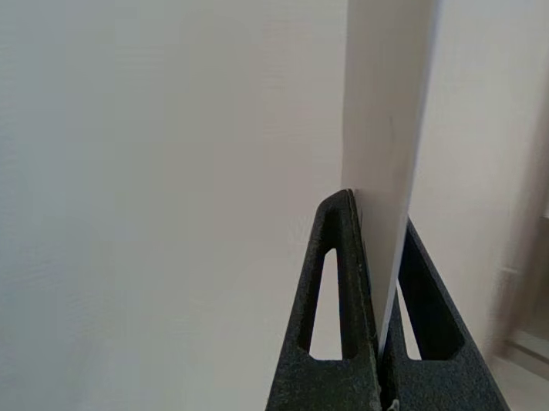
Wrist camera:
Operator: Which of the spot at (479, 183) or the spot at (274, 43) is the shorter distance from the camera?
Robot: The spot at (274, 43)
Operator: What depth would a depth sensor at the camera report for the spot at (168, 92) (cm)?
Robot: 21.9 cm
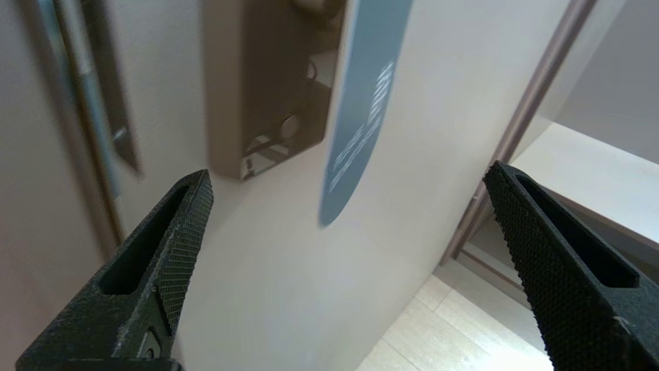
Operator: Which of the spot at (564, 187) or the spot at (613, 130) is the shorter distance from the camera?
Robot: The spot at (564, 187)
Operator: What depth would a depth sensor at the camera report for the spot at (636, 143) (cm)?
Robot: 119.5 cm
